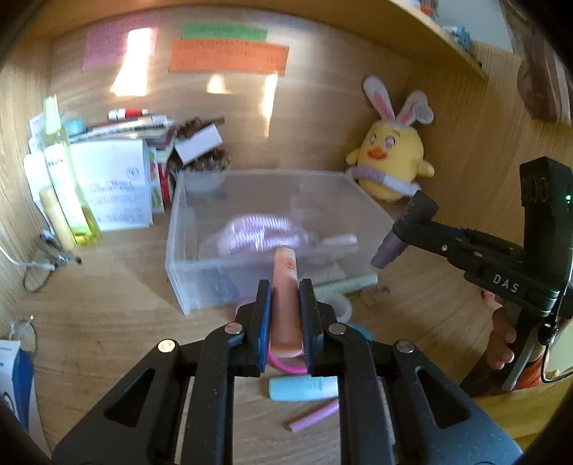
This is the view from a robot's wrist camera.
Question: Give me the range from the camera to pixel (138, 83). Answer in a sentence.
Answer: Pixel (138, 83) sits about 0.246 m away.

Question: From where this photo was taken, how far away is pixel (227, 64)? Answer in a sentence.
Answer: It's about 0.287 m away.

Question: Give the depth of pixel (294, 279) relative to the camera. Tell me briefly.
Answer: Depth: 0.125 m.

Question: Judging by depth only, is pixel (263, 118) nearer to the viewer than pixel (265, 172)? Answer yes or no.
Answer: no

Question: Report the point-to-point distance between pixel (227, 64) and pixel (265, 172). Tell me briefly.
Answer: About 0.218 m.

Question: Is pixel (155, 100) farther from the camera than pixel (405, 342)? Answer yes or no.
Answer: yes

